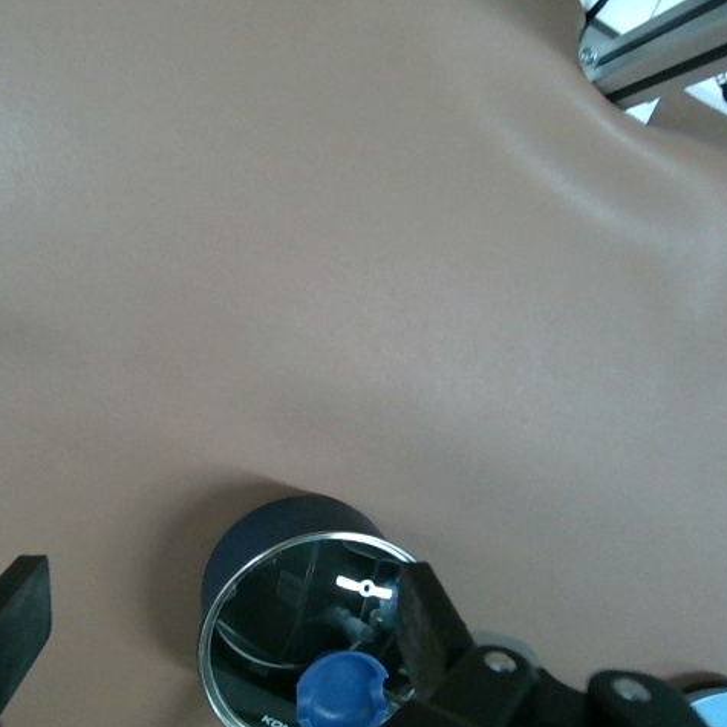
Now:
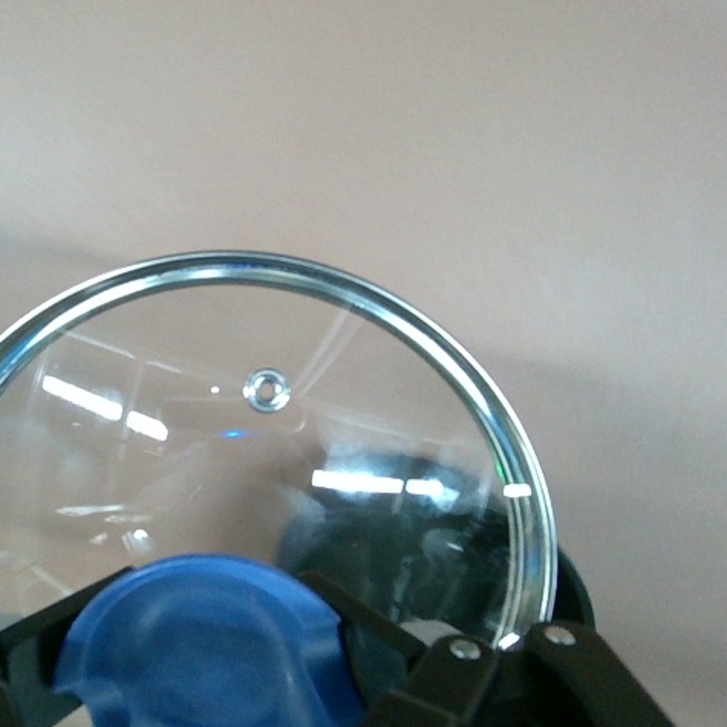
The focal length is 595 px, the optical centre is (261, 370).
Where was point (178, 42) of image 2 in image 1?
[194, 139]
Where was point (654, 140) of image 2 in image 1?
[525, 283]
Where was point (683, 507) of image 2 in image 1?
[509, 549]
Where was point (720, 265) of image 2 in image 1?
[555, 379]
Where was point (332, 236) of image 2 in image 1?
[290, 313]
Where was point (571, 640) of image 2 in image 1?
on the gripper
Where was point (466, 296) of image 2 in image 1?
[381, 374]
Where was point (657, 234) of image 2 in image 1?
[518, 351]
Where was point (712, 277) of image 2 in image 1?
[549, 387]
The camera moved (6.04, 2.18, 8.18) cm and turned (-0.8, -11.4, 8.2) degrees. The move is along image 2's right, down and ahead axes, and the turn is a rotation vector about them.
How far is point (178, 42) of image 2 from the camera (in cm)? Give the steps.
In image 1: (194, 139)
Lens distortion: small
Without the rotation = (194, 139) rotated by (0.8, 11.4, -8.2) degrees = (280, 135)
Parallax in x = 280 - 178 = 102 px
Pixels from centre = 280 - 261 = 19 px
Depth = (focal length * move right - pixels from centre * move ahead) / parallax = (595 * 6.04 - 19 * 8.18) / 102 = (3593.8 - 155.42) / 102 = 3438.38 / 102 = 33.7 cm
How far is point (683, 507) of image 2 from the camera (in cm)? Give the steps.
In image 1: (509, 549)
Lens distortion: small
Without the rotation = (509, 549) rotated by (0.8, 11.4, -8.2) degrees = (687, 510)
Parallax in x = 687 - 683 = 4 px, too small to triangulate
Depth: about 37.0 cm
